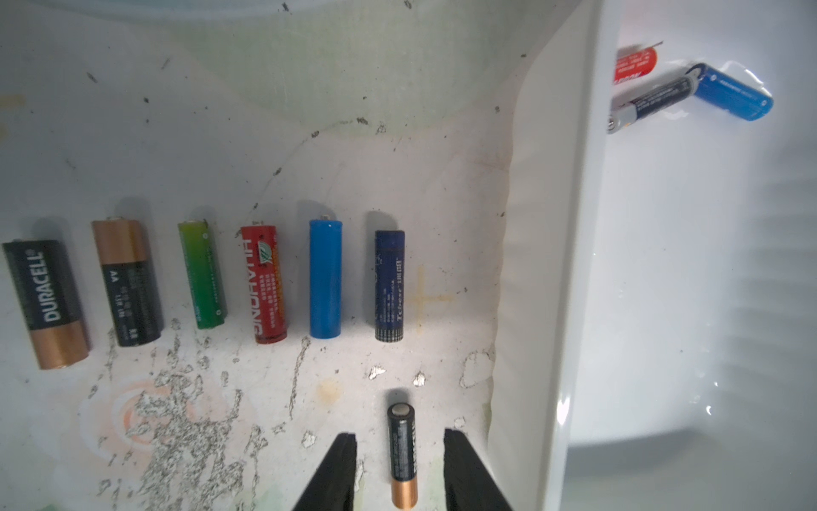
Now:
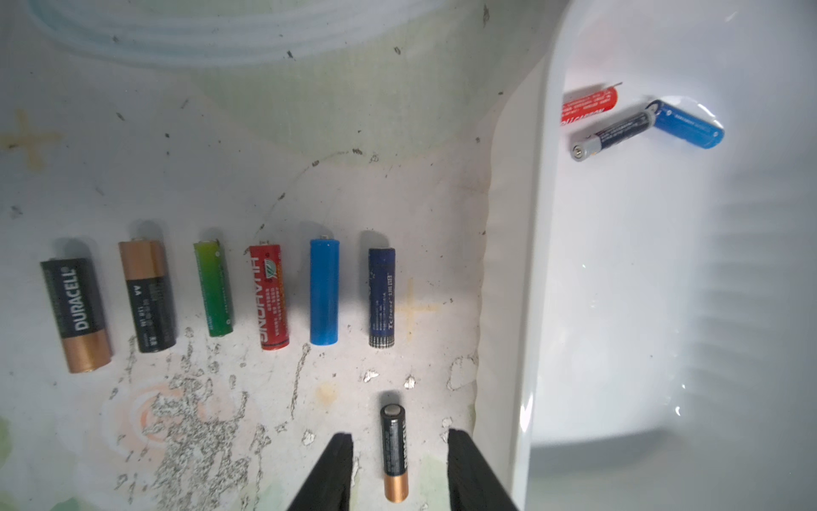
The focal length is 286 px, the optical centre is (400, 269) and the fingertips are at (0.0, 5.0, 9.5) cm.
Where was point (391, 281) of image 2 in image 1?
[400, 267]
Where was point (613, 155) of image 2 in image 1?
[648, 127]
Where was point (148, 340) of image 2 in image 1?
[128, 332]
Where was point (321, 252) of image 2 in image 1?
[321, 234]
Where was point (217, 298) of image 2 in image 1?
[205, 286]
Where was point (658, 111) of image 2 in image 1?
[701, 76]
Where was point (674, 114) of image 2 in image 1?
[719, 80]
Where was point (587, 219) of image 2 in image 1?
[618, 200]
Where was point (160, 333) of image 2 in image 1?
[141, 324]
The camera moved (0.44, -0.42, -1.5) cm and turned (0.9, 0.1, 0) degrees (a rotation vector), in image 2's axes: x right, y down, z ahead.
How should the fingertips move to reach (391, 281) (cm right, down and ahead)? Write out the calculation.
Same point in image 1: (400, 267)
Lens distortion: small, but non-square pixels can throw off triangulation
Depth ~ 14.1 cm
Right of the camera = (x - centre x) * depth / focal length = (391 - 400) * 14.1 / 286 = -0.4 cm
Down from the camera = (y - centre y) * depth / focal length = (281 - 269) * 14.1 / 286 = 0.6 cm
From the fingertips = (right, down, depth) - fingertips = (-0.4, 0.6, 14.1) - (0.0, 5.0, 9.5) = (-0.4, -4.4, 4.6) cm
Is that point where the fingertips would close? no
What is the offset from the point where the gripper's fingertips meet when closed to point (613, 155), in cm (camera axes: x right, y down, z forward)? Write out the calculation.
Same point in image 1: (648, 127)
Lens distortion: small
Corrected for the turn = (648, 127) rotated by (-0.9, -0.1, 0) degrees = (645, 133)
Disparity in x = 645 - 613 = 32 px
Pixels from centre = 645 - 400 = 245 px
Depth = (focal length * move right - pixels from centre * move ahead) / disparity = (286 * 0.44 - 245 * (-1.5)) / 32 = (125.84 - (-367.5)) / 32 = 493.34 / 32 = 15.4 cm
Right of the camera ~ 11.5 cm
Down from the camera ~ -5.8 cm
From the fingertips = (right, down, depth) - fingertips = (11.5, -5.8, 15.4) - (0.0, 5.0, 9.5) = (11.5, -10.8, 5.9) cm
Is that point where the fingertips would close? no
